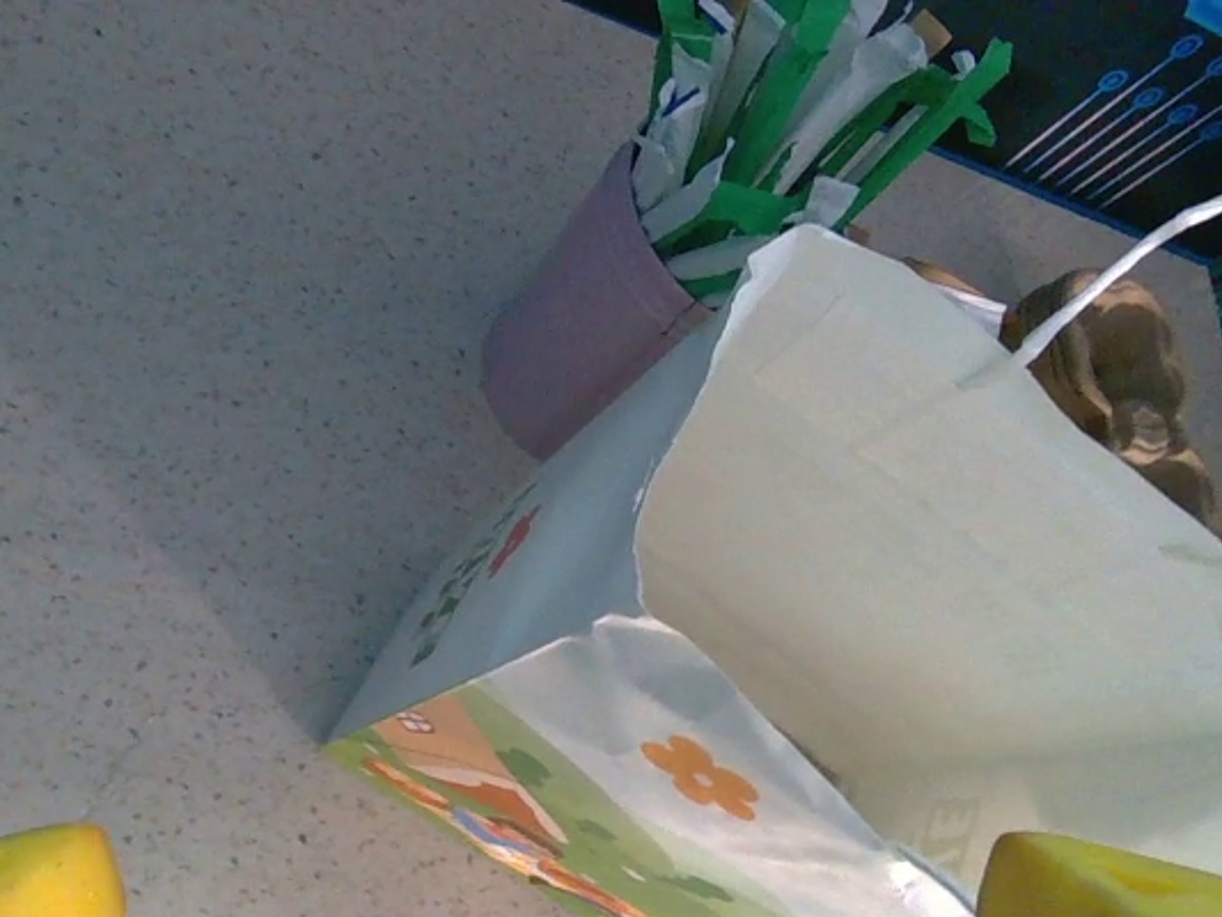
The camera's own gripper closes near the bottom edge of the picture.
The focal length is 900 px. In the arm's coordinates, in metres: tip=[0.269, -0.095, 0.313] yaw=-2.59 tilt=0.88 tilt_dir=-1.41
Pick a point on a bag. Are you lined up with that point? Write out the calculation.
Bag: at (826, 620)
Where the gripper would land if lowered vertically: (234, 852)
Gap right in the image ≈ 0.185 m
Gap up in the image ≈ 0.083 m
Image right, in the arm's axes = (cos(yaw), sin(yaw)) = (cos(-2.59), sin(-2.59)) = (-0.852, -0.524)
Image up, in the arm's axes = (-sin(yaw), cos(yaw)) = (0.524, -0.852)
Move = gap right * image right + gap up * image up = 0.185 * (-0.852, -0.524) + 0.083 * (0.524, -0.852) = (-0.114, -0.168) m
Goal = tip + move = (0.269, -0.095) + (-0.114, -0.168) = (0.155, -0.263) m
Distance to move = sqrt((-0.114)^2 + (-0.168)^2) = 0.203 m
Lined up (within 0.02 m)? 0.203 >= 0.02, so no
